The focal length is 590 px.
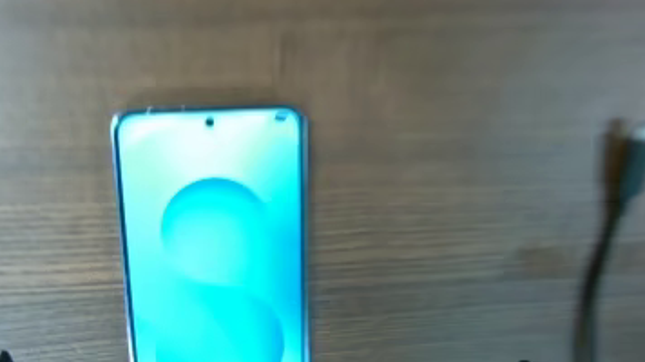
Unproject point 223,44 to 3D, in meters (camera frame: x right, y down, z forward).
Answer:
(-0.036, -0.050, 0.212)

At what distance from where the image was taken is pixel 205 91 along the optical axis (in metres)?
0.214

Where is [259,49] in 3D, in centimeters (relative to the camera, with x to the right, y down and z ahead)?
(-2.3, -4.8, 21.6)

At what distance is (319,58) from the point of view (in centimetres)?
22.2

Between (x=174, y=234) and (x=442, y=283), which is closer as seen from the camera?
(x=174, y=234)

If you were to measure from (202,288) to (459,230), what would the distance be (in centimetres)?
10.9

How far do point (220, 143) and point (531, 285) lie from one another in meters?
0.153

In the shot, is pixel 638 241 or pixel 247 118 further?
pixel 638 241

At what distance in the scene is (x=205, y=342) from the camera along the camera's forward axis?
22.7cm

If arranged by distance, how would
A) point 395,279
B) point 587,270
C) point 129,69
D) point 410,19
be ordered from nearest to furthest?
1. point 129,69
2. point 410,19
3. point 395,279
4. point 587,270

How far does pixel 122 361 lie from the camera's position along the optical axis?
229 millimetres

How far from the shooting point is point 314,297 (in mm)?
243

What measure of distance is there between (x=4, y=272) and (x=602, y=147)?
0.813ft

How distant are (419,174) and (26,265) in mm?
157

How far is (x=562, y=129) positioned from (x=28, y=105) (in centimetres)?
21.1

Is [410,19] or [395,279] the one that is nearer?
[410,19]

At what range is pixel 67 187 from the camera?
0.209 metres

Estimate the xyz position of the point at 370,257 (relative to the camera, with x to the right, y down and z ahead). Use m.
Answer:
(0.019, 0.032, 0.245)

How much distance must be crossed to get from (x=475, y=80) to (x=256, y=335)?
0.438ft

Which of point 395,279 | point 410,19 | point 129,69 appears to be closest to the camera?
point 129,69

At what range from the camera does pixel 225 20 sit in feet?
0.690

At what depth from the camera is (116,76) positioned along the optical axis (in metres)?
0.205

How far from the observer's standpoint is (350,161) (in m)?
0.234
